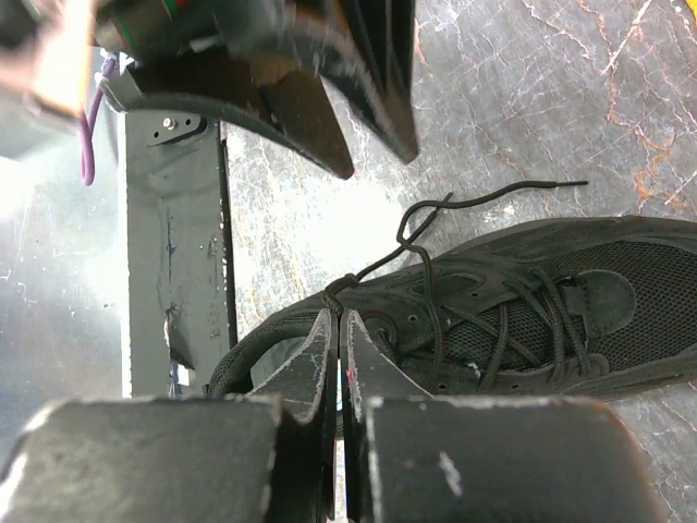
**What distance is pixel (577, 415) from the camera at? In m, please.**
0.034 m

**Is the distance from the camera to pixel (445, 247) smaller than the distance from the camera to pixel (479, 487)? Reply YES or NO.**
NO

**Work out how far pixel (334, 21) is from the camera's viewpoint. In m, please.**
0.134 m

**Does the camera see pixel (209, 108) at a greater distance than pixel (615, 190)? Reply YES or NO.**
NO

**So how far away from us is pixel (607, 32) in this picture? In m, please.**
0.263 m

